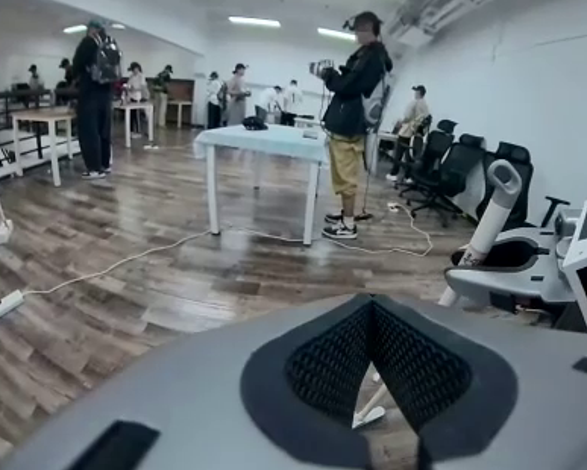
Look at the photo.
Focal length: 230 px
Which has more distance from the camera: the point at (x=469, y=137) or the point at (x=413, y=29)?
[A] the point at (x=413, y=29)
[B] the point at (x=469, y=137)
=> A
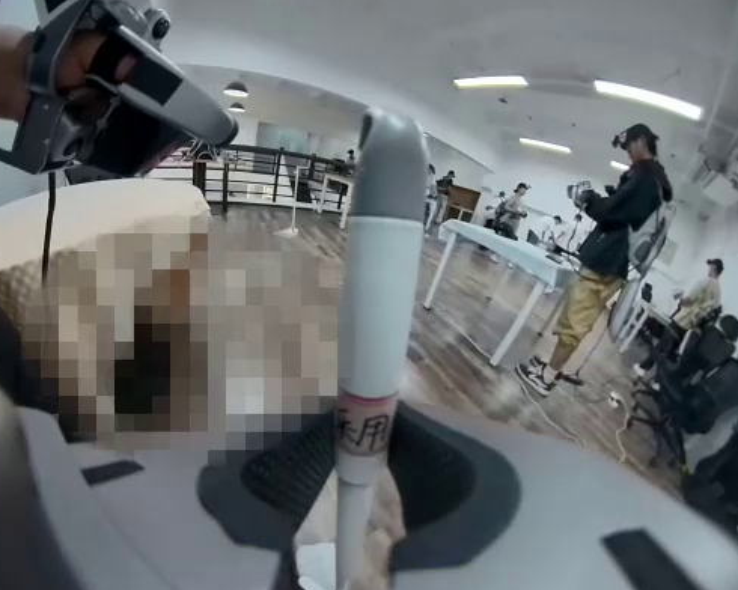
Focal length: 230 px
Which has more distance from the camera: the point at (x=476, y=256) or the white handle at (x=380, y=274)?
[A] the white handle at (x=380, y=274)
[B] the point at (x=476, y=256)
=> B
